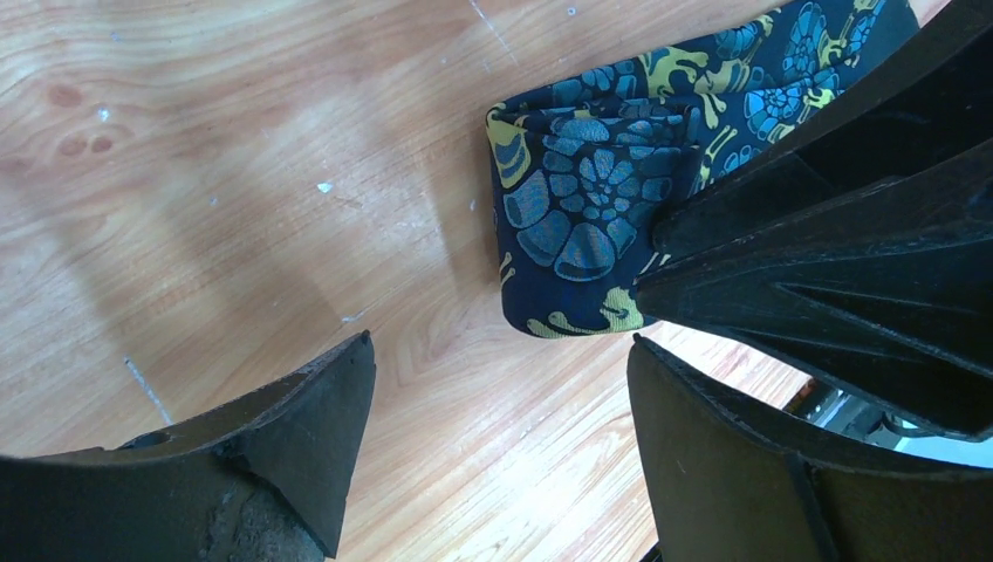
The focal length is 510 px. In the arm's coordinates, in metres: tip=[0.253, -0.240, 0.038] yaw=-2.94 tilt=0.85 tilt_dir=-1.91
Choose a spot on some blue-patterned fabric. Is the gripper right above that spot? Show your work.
Blue-patterned fabric: at (622, 137)
Going straight down, the gripper lands at: (456, 321)
Error right in the image ≈ 0.033 m
Error up in the image ≈ 0.061 m
Image right, in the arm's axes = (cos(yaw), sin(yaw)) = (cos(-2.94), sin(-2.94)) = (-0.980, -0.200)
Image up, in the arm's axes = (-sin(yaw), cos(yaw)) = (0.200, -0.980)
Move = error right * image right + error up * image up = 0.033 * (-0.980, -0.200) + 0.061 * (0.200, -0.980) = (-0.020, -0.066) m
New position = tip + move = (0.253, -0.240) + (-0.020, -0.066) = (0.233, -0.306) m
Distance to move = sqrt((-0.020)^2 + (-0.066)^2) = 0.069 m
Lined up (within 0.02 m)? 0.069 >= 0.02, so no
